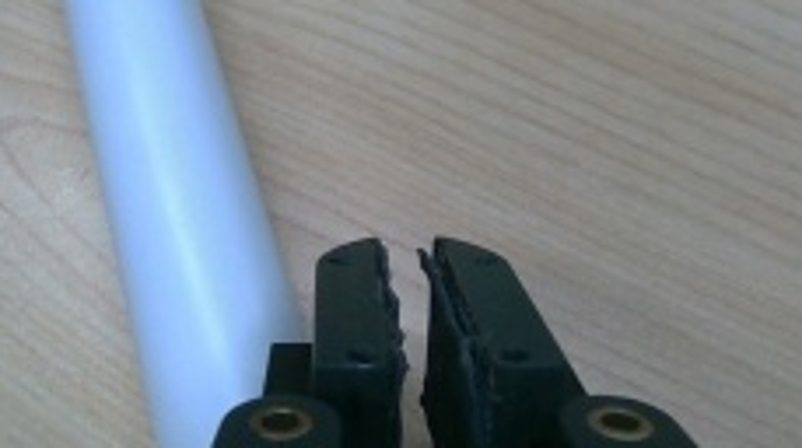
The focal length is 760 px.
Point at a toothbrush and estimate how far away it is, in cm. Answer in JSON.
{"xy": [211, 306], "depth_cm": 10.1}
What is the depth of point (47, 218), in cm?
14.0
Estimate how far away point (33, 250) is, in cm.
13.7
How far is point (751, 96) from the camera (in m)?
0.14
